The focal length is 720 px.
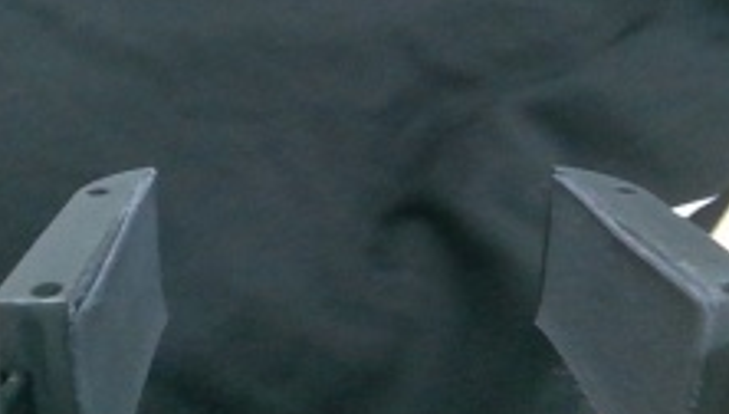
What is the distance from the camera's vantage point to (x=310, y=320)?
0.161m

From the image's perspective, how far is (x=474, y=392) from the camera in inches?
6.49

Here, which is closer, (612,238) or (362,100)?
(612,238)

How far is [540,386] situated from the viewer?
16.8 cm

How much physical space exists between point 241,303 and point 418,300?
4.4cm

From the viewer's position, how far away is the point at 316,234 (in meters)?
0.178

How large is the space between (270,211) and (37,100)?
6.7 centimetres

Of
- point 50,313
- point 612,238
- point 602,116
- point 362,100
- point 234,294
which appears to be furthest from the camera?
point 602,116

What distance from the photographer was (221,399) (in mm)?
140

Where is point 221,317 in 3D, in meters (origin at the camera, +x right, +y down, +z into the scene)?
(-0.031, 0.024, 0.154)

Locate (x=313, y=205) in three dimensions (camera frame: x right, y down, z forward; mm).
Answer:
(-13, -1, 183)

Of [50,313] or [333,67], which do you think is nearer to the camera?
[50,313]

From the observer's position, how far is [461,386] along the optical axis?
16.5cm

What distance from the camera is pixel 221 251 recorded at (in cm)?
16.7

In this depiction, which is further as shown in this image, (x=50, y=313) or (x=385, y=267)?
(x=385, y=267)

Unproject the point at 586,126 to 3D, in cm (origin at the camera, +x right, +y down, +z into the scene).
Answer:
(7.2, -2.7, 24.0)

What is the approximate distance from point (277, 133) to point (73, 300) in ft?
0.425

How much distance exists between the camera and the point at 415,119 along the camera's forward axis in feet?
0.697

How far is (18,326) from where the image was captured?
6.6 centimetres

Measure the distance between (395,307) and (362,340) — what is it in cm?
1.3

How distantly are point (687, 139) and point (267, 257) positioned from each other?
0.157 m

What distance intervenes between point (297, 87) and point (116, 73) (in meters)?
0.051

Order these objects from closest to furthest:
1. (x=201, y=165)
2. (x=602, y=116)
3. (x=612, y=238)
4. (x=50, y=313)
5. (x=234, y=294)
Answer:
(x=50, y=313), (x=612, y=238), (x=234, y=294), (x=201, y=165), (x=602, y=116)
